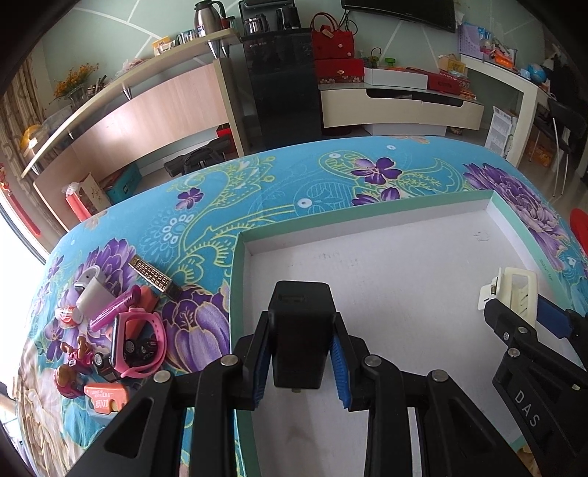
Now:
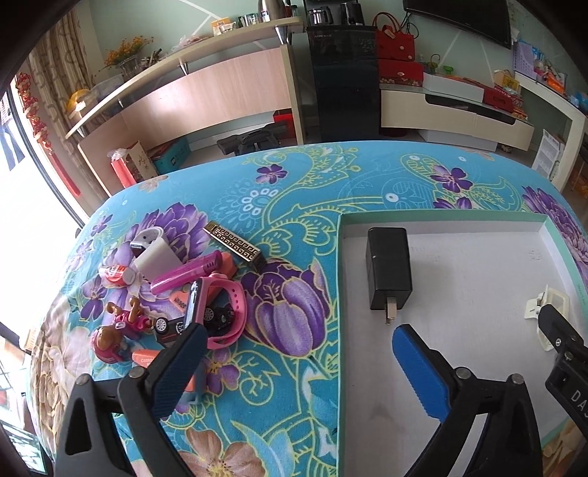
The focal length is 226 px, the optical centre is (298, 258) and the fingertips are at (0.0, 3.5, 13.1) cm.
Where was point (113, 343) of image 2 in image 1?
[70, 379]
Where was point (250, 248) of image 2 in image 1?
[163, 279]
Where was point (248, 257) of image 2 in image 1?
[162, 288]
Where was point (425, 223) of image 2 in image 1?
[335, 226]
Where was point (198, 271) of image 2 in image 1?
[121, 307]
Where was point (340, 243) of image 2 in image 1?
[240, 262]
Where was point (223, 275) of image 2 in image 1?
[141, 309]
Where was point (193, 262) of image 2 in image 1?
[119, 298]
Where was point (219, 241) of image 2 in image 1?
[141, 275]
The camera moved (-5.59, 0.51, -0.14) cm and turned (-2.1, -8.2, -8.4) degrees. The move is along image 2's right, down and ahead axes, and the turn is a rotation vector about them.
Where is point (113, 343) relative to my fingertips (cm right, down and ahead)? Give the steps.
In image 1: (70, 379)
Lens distortion: too large to triangulate
Depth by eye ≈ 15.1 cm
Right of the camera ≈ -17.7 cm
Down from the camera ≈ 8.1 cm
From the fingertips = (right, down, depth) - fingertips = (-17.7, 8.1, 15.1) - (0.0, 3.5, 13.1) = (-17.7, 4.6, 2.0) cm
Between the fingers? no
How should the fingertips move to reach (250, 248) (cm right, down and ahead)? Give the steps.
In image 1: (163, 279)
Lens distortion: too large to triangulate
Depth by eye ≈ 20.2 cm
Right of the camera = (x - centre x) · depth / focal length = (250 - 298) · 20.2 / 226 = -4.3 cm
Down from the camera = (y - centre y) · depth / focal length = (248 - 258) · 20.2 / 226 = -0.9 cm
From the fingertips = (right, down, depth) - fingertips = (-4.3, -0.9, 20.2) - (0.0, 3.5, 13.1) = (-4.3, -4.4, 7.1) cm
Between the fingers? no
